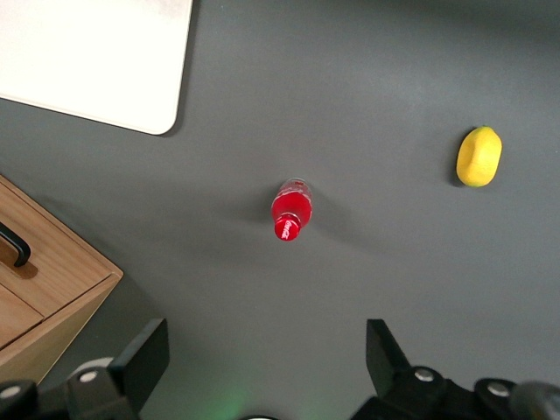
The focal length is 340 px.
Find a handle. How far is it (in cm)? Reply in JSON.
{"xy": [24, 251], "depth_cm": 46.1}
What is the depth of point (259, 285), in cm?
59.4
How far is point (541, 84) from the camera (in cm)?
47.9
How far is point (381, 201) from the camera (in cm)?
53.9
